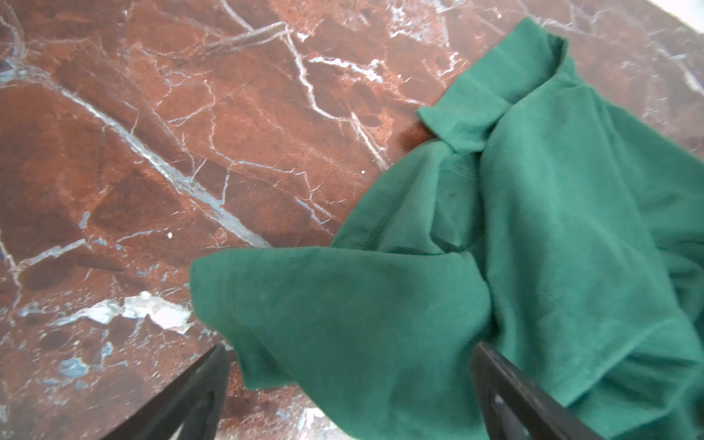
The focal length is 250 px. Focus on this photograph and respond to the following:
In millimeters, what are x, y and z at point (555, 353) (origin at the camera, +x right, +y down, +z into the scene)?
(95, 58, 114)

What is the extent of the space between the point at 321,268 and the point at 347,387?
0.052 m

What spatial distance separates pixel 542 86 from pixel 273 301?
24.8 centimetres

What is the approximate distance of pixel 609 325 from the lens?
0.367 ft

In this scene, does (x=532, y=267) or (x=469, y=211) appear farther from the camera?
(x=469, y=211)

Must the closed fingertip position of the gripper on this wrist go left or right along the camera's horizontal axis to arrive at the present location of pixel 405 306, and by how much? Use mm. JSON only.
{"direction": "right", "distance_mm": 27}

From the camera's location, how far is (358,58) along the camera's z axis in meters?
0.189

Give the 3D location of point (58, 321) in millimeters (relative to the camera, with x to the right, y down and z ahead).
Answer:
(-134, 44, 113)

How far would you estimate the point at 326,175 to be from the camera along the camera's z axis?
16.1 cm

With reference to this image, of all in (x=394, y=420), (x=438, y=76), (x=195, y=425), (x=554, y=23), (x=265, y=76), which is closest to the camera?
(x=195, y=425)

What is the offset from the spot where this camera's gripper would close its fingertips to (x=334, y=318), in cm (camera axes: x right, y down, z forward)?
(-0.7, -0.7, 2.3)

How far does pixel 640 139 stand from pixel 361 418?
274 millimetres

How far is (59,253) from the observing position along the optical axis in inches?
4.69

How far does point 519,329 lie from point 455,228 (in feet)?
0.191

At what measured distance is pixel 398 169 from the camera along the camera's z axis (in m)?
0.158

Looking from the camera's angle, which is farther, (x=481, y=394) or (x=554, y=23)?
(x=554, y=23)

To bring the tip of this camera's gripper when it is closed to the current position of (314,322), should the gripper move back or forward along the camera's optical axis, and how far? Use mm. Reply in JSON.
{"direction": "forward", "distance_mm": 22}

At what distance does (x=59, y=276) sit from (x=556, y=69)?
0.376 m

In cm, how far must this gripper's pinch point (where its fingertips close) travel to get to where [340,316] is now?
2.5

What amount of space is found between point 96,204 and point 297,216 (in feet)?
0.334

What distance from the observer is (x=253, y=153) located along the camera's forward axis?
153mm

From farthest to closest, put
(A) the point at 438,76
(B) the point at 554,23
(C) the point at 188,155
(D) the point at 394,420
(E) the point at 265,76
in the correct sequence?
(B) the point at 554,23
(A) the point at 438,76
(E) the point at 265,76
(C) the point at 188,155
(D) the point at 394,420

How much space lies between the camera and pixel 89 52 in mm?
144

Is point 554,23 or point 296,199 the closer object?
point 296,199

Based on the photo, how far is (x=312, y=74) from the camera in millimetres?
176

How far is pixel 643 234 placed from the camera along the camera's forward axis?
15.2 centimetres

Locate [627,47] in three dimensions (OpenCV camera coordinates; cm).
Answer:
(31.6, -18.3, 28.2)
